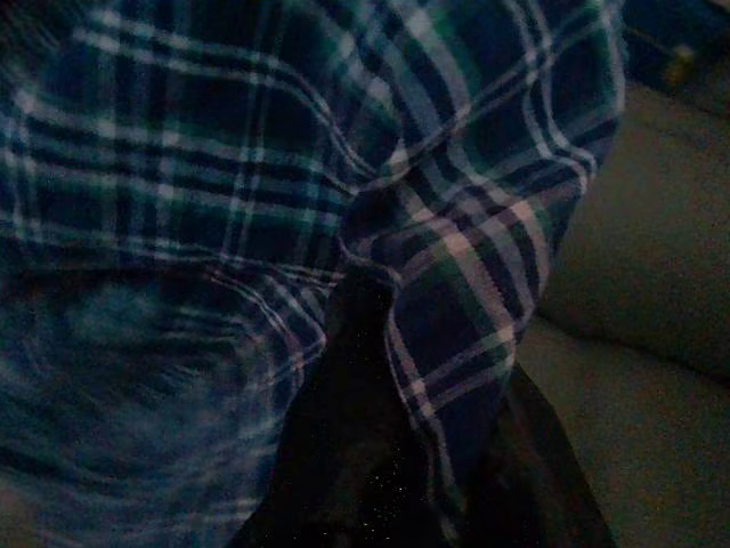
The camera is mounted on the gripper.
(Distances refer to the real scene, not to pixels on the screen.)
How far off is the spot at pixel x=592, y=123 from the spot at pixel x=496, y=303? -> 3.1 centimetres
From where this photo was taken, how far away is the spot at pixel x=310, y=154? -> 9.9 centimetres
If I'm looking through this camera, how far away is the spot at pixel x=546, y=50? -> 7.0 centimetres
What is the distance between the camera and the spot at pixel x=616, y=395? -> 47.0 centimetres
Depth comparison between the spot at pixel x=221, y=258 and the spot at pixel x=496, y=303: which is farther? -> The spot at pixel x=221, y=258
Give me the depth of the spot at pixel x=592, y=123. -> 6.7 centimetres
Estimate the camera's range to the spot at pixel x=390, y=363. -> 6.3 centimetres
